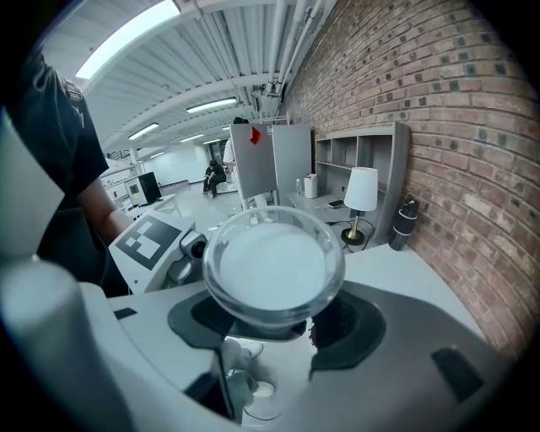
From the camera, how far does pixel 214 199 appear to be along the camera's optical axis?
11.778 feet

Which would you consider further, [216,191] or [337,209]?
[216,191]

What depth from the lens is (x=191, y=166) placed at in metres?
4.707

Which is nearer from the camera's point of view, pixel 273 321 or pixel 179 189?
pixel 273 321

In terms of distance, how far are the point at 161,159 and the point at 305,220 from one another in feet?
23.243

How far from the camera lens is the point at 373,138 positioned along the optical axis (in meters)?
0.574

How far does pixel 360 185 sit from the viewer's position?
46.9cm

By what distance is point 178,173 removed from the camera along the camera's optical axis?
4.731 metres

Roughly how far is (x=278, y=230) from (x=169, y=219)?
12.6 centimetres

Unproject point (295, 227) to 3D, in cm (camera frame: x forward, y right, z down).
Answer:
(7.1, 1.3, 0.6)

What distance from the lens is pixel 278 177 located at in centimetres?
160.6

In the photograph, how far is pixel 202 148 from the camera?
447.2 centimetres

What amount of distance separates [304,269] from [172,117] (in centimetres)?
501.8

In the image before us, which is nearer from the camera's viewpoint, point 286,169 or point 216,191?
point 286,169

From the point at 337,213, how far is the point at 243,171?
1.025m

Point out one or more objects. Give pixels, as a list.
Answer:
- cup (274, 269)

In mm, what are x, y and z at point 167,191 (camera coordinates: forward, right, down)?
(4886, -4945, -1180)

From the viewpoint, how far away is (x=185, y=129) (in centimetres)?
370.4
